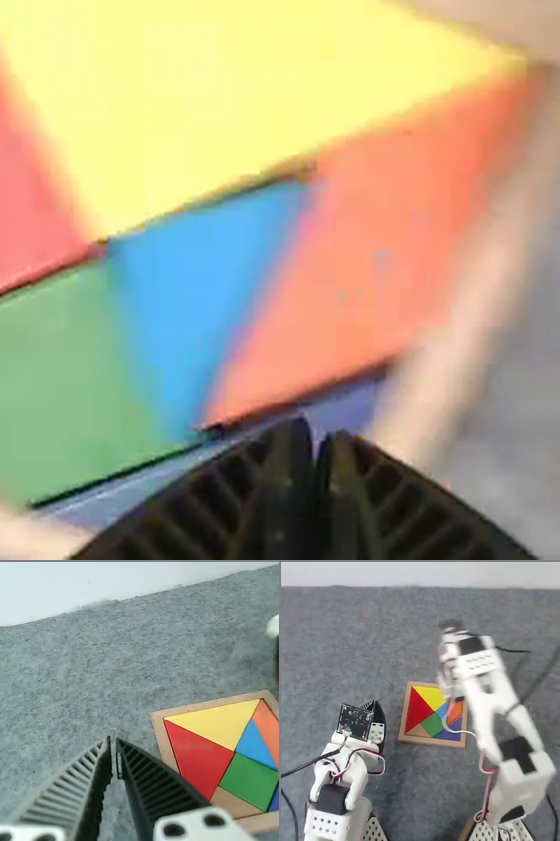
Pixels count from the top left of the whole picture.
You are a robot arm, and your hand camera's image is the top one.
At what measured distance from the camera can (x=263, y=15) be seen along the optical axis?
16.1 cm

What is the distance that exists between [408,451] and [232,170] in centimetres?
5.6

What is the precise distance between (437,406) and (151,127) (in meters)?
0.065

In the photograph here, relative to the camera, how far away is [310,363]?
0.182 m

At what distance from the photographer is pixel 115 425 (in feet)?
0.631

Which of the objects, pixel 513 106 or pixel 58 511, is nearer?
pixel 513 106

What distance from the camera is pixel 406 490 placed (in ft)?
0.378

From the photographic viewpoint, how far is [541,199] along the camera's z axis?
0.166 metres

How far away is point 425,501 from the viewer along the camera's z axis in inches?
4.44

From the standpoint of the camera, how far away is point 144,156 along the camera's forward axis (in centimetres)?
17.2

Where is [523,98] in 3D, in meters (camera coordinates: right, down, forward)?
(0.036, -0.027, 0.160)

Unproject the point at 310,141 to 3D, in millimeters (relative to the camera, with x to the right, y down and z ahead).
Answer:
(5, -21, 168)

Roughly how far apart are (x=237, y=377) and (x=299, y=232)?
2.9 cm

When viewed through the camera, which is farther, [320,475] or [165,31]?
[165,31]

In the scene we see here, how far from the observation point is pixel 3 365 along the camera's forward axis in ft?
0.627

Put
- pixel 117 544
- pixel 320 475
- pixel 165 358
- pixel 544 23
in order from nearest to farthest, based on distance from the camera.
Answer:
pixel 117 544
pixel 320 475
pixel 544 23
pixel 165 358

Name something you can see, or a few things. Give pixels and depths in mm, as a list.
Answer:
- green square [44, 387]: 192 mm
- small light blue triangle [196, 301]: 181 mm
- large yellow triangle [149, 51]: 166 mm

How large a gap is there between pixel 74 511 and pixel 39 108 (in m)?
0.076
